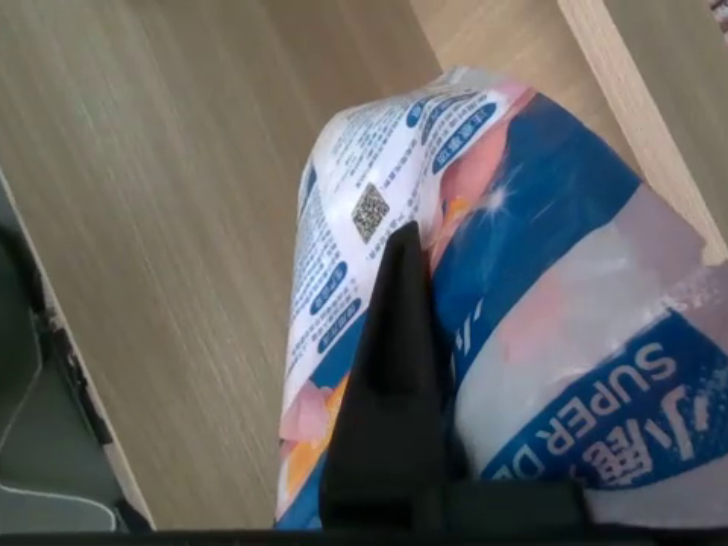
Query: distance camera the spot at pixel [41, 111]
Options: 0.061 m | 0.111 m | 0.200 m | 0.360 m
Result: 0.360 m
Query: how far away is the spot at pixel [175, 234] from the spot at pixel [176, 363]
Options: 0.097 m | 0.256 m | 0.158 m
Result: 0.097 m
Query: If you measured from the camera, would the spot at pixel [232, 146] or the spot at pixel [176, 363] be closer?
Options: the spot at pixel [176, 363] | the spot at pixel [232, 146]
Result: the spot at pixel [176, 363]
